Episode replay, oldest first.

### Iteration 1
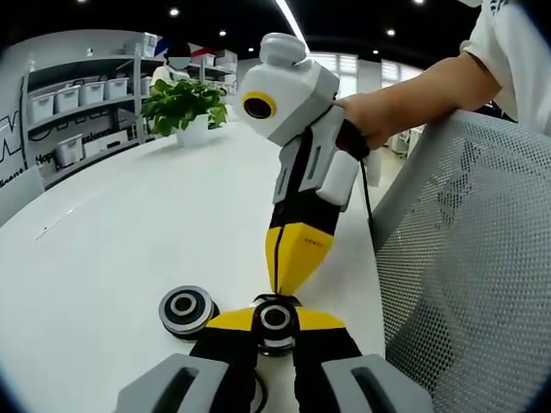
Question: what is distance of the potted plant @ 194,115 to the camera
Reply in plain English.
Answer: In this image, the depth of the potted plant @ 194,115 is roughly 68.0 cm.


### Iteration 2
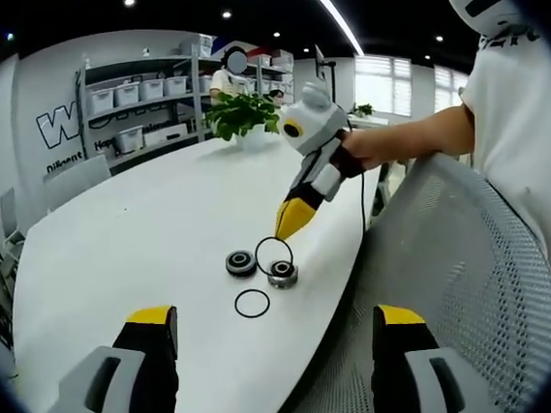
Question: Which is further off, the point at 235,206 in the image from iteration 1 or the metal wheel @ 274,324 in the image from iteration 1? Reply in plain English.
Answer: Between the metal wheel @ 274,324 in the image from iteration 1 and the point at 235,206 in the image from iteration 1, the one that lies farther from the camera is the point at 235,206 in the image from iteration 1.


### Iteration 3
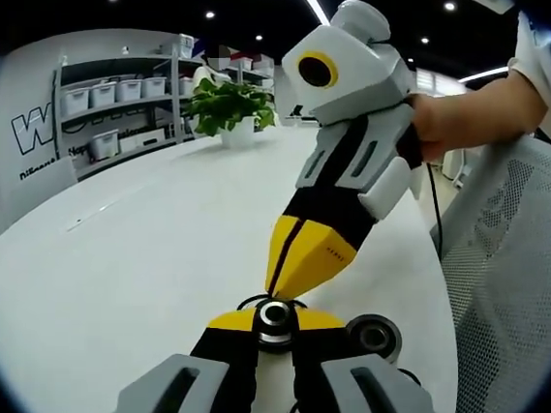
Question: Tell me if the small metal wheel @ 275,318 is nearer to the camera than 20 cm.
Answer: yes

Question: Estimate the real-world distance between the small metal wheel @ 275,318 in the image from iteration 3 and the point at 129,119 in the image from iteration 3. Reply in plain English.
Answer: Going straight from the small metal wheel @ 275,318 in the image from iteration 3 to the point at 129,119 in the image from iteration 3 covers 295.6 cm.

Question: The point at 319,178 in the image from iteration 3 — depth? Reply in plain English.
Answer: The z-distance from the camera to the point at 319,178 in the image from iteration 3 is 13.1 cm.

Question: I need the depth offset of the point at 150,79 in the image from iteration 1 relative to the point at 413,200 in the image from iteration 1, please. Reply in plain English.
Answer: Along the optical axis, the point at 150,79 in the image from iteration 1 is offset behind the point at 413,200 in the image from iteration 1 by 167.0 cm.

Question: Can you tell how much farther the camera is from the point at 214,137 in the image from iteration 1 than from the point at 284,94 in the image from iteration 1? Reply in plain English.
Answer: Behind the point at 284,94 in the image from iteration 1, at a greater camera distance, sits the point at 214,137 in the image from iteration 1, by 81.1 cm.

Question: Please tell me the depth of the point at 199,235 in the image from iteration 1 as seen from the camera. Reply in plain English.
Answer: The range from the camera to the point at 199,235 in the image from iteration 1 is 23.1 cm.

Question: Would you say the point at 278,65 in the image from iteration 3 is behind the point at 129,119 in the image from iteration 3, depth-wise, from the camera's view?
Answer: yes

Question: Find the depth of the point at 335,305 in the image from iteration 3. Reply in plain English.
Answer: In camera coordinates, the point at 335,305 in the image from iteration 3 has a depth of 14.4 cm.

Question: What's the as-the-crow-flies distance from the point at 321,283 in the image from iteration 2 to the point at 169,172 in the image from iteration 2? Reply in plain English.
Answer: A straight line from the point at 321,283 in the image from iteration 2 to the point at 169,172 in the image from iteration 2 would be 74.5 cm long.

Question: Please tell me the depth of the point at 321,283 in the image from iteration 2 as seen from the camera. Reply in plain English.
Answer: From where the picture was taken, the point at 321,283 in the image from iteration 2 is about 25.6 cm away.

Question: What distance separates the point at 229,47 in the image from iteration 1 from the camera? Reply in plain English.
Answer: The point at 229,47 in the image from iteration 1 appears at a camera distance of 393.2 cm.

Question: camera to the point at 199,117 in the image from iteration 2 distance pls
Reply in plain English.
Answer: Looking through the camera, the point at 199,117 in the image from iteration 2 is about 242.2 cm away.

